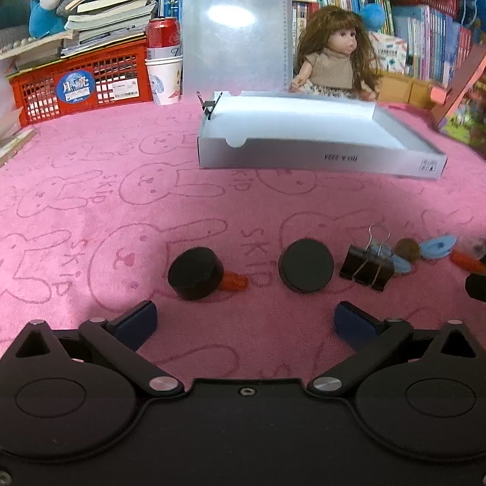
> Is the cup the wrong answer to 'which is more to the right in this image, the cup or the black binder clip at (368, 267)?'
Yes
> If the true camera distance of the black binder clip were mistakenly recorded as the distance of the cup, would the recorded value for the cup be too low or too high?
Too low
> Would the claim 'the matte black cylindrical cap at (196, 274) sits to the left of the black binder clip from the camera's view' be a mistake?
No
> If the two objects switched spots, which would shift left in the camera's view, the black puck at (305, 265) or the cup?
The black puck
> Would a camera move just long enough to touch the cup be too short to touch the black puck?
No
